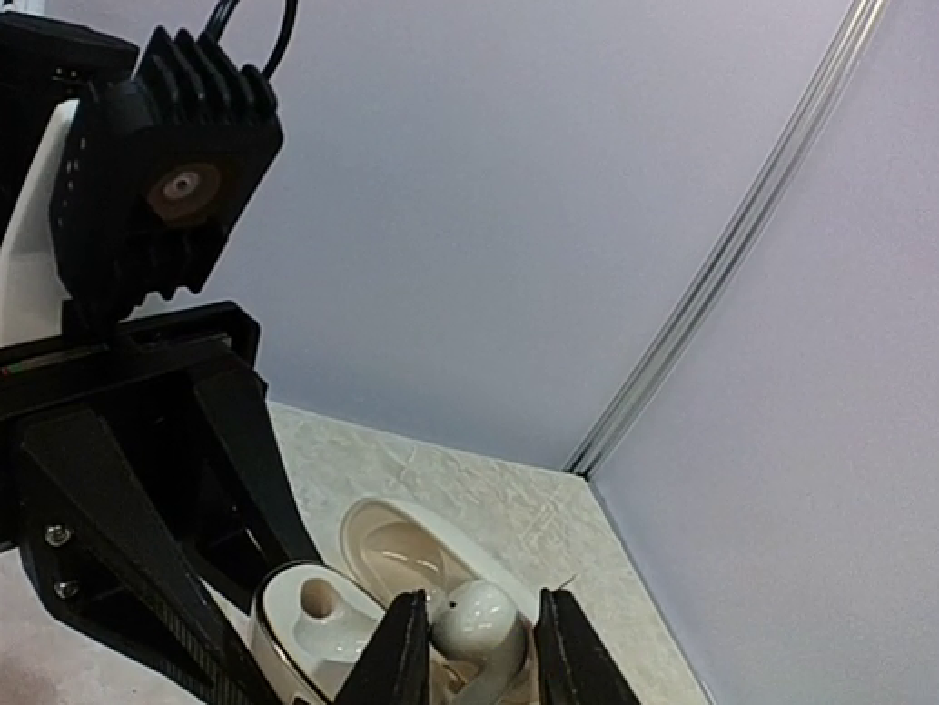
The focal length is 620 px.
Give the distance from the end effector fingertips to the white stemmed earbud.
Around 0.8 centimetres, I'd say.

